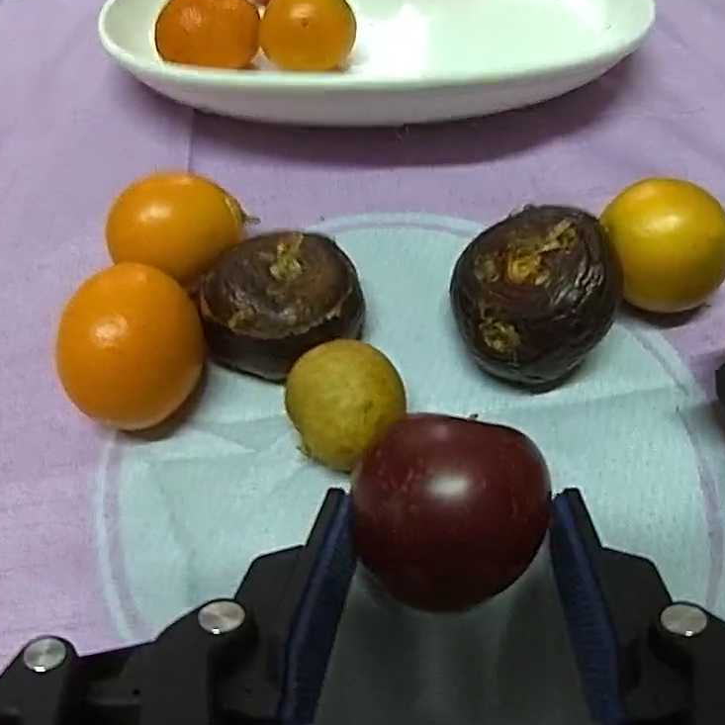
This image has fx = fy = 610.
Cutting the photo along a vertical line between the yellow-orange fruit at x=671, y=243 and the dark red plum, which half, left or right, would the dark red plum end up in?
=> Left.
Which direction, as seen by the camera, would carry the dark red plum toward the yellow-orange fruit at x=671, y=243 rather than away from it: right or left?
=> Right.
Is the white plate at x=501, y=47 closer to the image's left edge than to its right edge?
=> No.
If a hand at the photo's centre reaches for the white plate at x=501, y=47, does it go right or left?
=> Right.
